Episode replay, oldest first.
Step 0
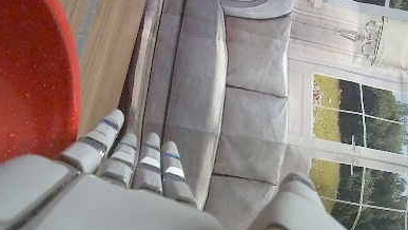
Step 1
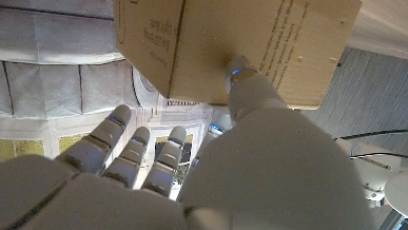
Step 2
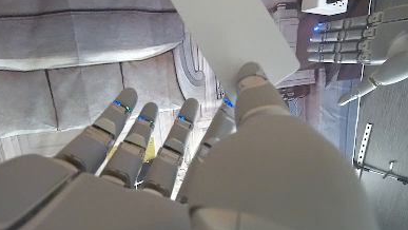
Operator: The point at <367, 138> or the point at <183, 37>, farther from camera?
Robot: the point at <367, 138>
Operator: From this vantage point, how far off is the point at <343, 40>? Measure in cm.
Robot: 50.9 cm
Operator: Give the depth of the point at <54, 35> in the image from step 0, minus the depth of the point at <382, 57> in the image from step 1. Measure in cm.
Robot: -176.6 cm
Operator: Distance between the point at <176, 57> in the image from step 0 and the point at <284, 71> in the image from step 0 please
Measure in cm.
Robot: 25.5 cm
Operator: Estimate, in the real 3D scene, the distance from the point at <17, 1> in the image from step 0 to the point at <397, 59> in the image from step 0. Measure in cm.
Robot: 79.3 cm
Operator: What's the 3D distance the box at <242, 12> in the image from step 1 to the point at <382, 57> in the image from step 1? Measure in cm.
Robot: 216.6 cm
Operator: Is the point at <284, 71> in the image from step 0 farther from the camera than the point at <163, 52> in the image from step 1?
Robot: yes
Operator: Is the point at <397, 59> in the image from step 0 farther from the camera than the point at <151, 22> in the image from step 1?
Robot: yes
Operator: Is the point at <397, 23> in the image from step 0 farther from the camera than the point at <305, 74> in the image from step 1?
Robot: yes
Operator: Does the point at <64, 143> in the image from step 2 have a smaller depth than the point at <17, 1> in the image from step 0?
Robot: no
